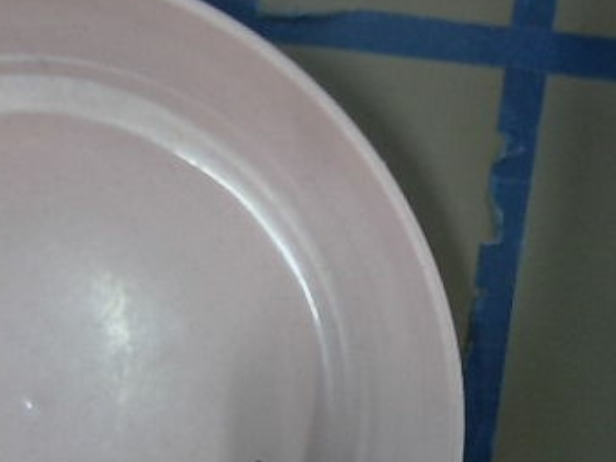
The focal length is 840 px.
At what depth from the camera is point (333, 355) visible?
8.11 inches

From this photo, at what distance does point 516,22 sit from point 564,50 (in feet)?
0.04

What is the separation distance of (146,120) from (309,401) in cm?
7.9

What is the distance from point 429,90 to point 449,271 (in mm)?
44

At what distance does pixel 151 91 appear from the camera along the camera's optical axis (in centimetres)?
20.3

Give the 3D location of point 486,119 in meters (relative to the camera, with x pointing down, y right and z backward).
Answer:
(-0.026, 0.042, -0.202)

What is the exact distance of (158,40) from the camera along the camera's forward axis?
0.19 m

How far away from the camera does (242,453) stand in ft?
0.68

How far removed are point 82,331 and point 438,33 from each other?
112mm

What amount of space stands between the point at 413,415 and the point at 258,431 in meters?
0.04

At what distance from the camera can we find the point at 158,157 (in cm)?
20.6

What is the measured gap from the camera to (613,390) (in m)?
0.20

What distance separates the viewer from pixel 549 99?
0.660 ft

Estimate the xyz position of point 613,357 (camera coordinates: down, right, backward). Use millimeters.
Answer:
(31, 75, -202)

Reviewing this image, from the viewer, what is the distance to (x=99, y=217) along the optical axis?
0.681 ft

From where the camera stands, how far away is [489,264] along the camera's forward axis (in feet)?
0.67

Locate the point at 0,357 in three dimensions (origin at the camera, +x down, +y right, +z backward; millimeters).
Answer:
(31, -76, -210)

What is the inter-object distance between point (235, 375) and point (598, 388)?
90mm
